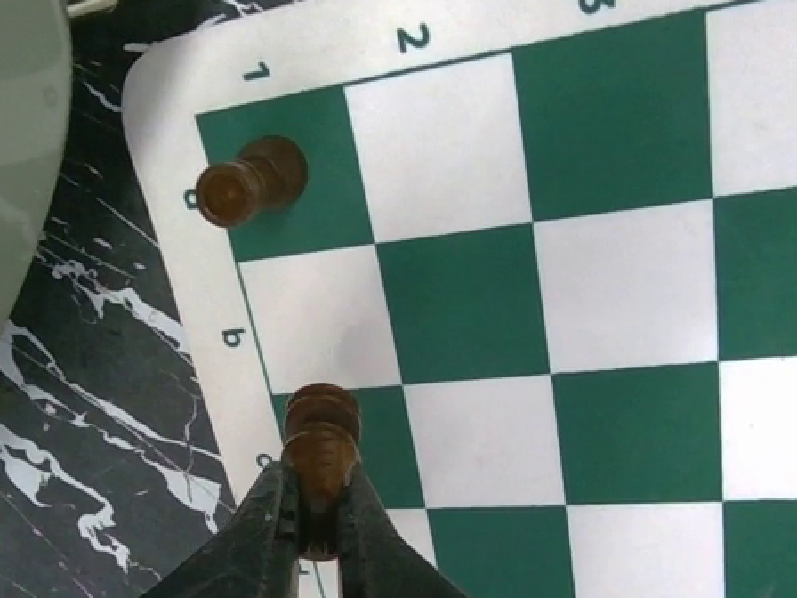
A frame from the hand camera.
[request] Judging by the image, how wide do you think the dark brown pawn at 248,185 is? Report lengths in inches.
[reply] 0.4 inches
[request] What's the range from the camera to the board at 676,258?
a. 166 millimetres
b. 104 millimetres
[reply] a. 166 millimetres
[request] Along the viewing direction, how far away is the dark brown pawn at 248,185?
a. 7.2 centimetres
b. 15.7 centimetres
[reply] b. 15.7 centimetres
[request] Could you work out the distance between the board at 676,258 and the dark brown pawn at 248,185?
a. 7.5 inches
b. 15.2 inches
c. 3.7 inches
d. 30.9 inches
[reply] c. 3.7 inches
